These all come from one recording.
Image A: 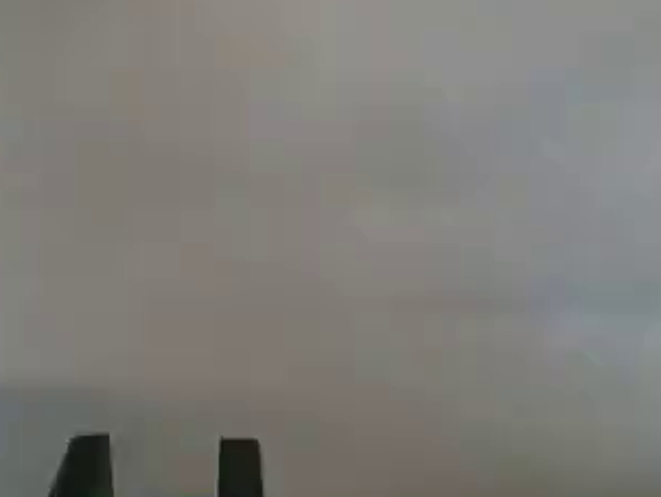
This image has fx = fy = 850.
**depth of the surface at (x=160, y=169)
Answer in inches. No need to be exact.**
8 inches

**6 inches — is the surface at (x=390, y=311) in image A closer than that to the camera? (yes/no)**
no

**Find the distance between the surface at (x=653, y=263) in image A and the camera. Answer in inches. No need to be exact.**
9 inches

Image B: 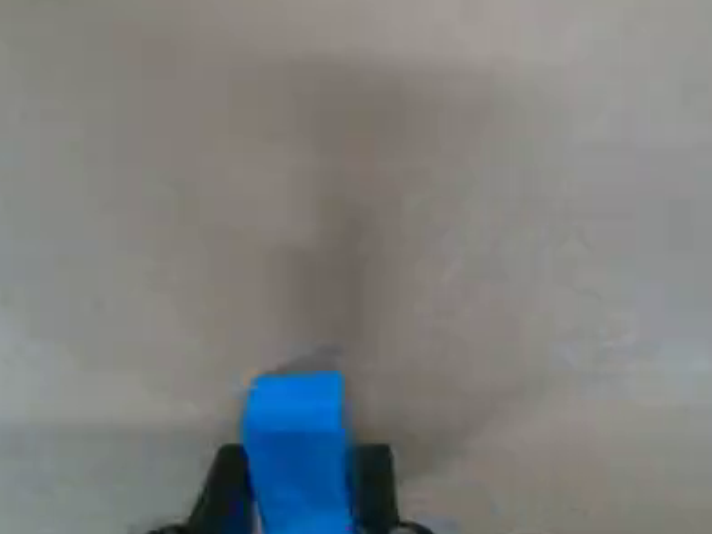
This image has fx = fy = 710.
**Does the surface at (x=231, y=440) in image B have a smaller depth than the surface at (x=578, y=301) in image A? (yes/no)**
yes

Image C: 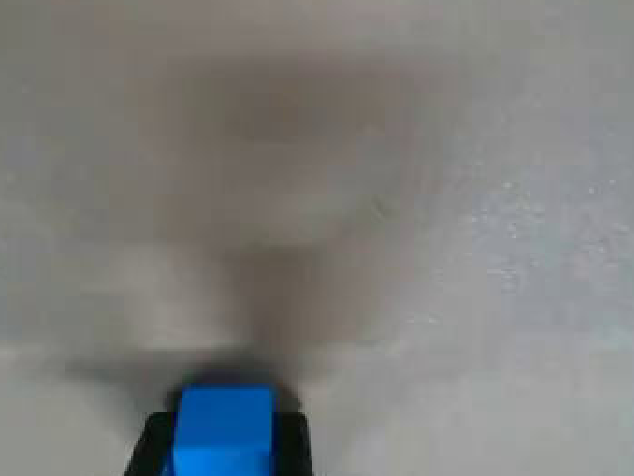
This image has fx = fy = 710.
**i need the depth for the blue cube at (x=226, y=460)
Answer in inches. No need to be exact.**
5 inches

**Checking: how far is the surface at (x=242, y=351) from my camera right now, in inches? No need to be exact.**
6 inches

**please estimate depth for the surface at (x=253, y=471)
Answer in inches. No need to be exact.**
5 inches

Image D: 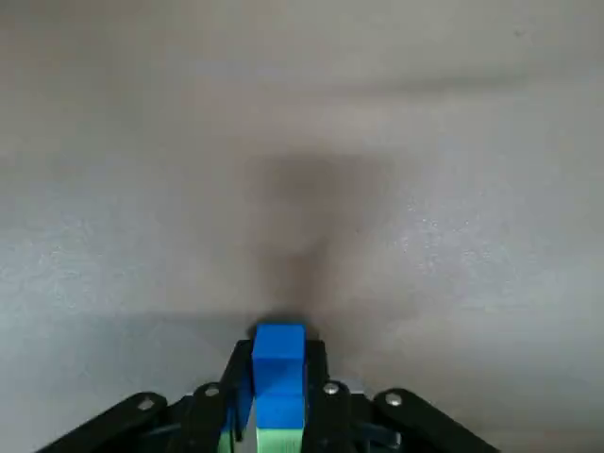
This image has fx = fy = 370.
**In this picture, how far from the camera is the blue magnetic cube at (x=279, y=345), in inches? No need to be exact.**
5 inches

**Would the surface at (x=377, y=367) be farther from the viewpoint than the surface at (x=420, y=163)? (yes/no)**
yes

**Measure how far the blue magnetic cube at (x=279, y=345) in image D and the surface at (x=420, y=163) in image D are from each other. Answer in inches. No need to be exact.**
3 inches

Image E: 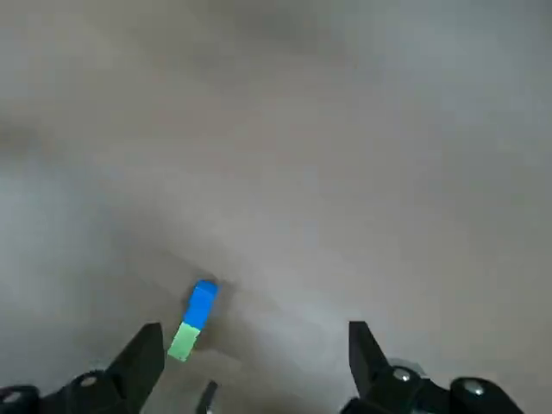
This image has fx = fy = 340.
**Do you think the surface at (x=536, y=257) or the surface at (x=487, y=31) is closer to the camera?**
the surface at (x=487, y=31)

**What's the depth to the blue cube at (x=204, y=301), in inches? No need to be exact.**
12 inches

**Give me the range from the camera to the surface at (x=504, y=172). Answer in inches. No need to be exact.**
12 inches

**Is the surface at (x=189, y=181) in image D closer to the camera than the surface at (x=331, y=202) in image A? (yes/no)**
yes

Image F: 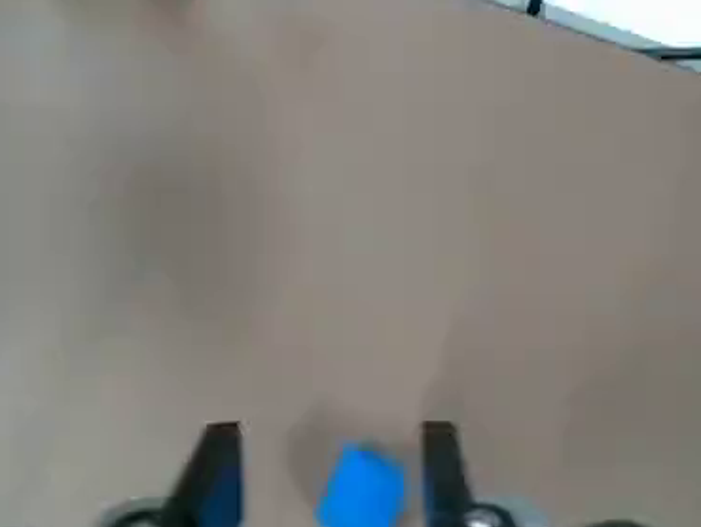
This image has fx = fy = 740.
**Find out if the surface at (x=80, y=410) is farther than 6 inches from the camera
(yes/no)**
yes

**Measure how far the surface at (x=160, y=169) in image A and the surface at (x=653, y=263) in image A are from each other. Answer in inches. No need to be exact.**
5 inches

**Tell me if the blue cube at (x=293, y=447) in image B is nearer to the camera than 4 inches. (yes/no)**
no

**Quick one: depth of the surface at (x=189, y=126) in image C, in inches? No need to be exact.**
5 inches

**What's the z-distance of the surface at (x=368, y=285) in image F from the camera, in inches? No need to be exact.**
10 inches

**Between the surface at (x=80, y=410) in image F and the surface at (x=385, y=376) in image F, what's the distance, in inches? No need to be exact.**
4 inches

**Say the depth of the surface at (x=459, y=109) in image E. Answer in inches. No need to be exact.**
11 inches

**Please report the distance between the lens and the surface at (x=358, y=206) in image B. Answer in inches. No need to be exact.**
6 inches

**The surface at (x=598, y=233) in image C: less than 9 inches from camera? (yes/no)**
yes

